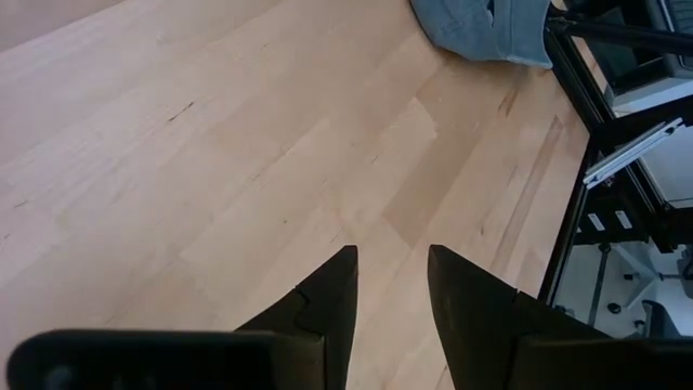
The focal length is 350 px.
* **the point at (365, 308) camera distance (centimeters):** 29.1
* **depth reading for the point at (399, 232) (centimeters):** 32.8
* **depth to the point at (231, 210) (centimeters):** 24.4
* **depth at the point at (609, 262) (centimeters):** 260.1
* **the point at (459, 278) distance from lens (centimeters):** 8.0
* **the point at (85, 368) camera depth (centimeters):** 3.6
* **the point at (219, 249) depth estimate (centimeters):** 23.5
